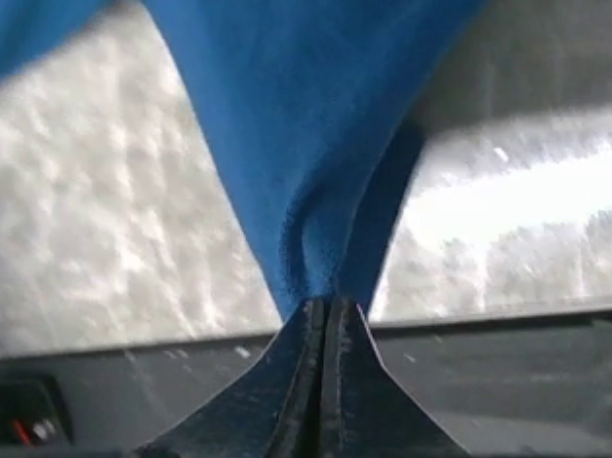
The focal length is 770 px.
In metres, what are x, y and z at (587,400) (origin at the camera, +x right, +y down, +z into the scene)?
(0.102, 0.062, 0.271)

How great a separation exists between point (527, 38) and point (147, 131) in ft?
0.676

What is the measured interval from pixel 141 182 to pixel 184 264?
1.86 inches

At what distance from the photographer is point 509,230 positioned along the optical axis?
268 millimetres

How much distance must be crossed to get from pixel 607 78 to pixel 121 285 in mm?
306

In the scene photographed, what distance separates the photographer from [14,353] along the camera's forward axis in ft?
1.900

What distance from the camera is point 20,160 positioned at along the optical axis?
0.471m

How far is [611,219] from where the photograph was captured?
241mm

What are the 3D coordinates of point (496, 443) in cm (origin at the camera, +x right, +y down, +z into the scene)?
(7.7, 8.7, 30.6)

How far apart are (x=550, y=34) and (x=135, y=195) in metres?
0.244

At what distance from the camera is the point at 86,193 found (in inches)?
17.20

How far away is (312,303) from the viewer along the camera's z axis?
0.142m

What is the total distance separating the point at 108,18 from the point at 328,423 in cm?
32.3

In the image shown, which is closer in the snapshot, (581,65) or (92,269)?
(581,65)

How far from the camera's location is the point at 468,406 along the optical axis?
308mm

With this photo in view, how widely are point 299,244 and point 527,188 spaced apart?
114mm

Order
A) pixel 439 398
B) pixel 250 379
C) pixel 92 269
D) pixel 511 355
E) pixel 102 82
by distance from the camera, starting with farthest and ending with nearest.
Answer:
pixel 92 269
pixel 102 82
pixel 439 398
pixel 511 355
pixel 250 379

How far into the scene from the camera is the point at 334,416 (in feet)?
0.291

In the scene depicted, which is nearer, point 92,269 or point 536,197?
point 536,197

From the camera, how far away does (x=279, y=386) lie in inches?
3.90

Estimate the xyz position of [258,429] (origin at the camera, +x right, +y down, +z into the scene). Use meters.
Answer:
(-0.005, 0.022, 0.085)

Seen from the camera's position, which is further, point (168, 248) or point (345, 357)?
point (168, 248)

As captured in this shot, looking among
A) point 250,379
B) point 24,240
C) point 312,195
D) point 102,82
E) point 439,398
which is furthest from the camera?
point 24,240
